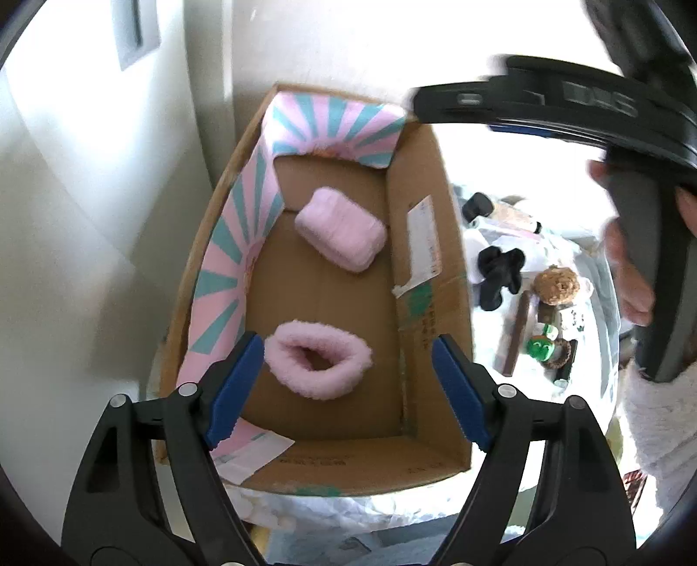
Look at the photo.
Q1. In this picture, how far from the camera is the green toy at (540,346)? [metres]
A1. 0.266

Q2. Length of the straight line joining the brown fluffy ball at (558,284) and pixel (513,204)? [metres]
A2. 0.149

Q3. Depth check: is the open cardboard box at (434,243) in front of the brown fluffy ball at (558,284) from the camera's point of view? Reply YES or NO.
A3. YES

Q4. How far does the camera sit from pixel (312,126)? [metres]
A4. 0.268

Q5. Please report how much more distance separates the camera from pixel (513,204) than from the brown stick at (518,334). [metres]
A5. 0.068

Q6. how far away is pixel (381,364) from the camera in this shot
[metres]
A6. 0.248

